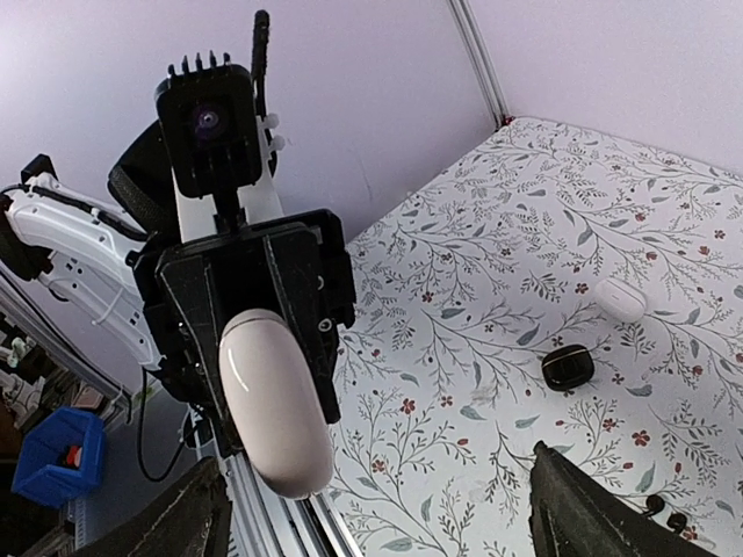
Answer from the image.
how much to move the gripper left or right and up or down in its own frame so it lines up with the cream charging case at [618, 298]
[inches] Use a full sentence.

The alignment correction needed for the cream charging case at [618, 298] in the gripper frame is 10.4 in to the right and 3.7 in down.

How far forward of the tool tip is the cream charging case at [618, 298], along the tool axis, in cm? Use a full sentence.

Along the gripper's pointing direction, the cream charging case at [618, 298] lies ahead of the fingertips by 26.2 cm.

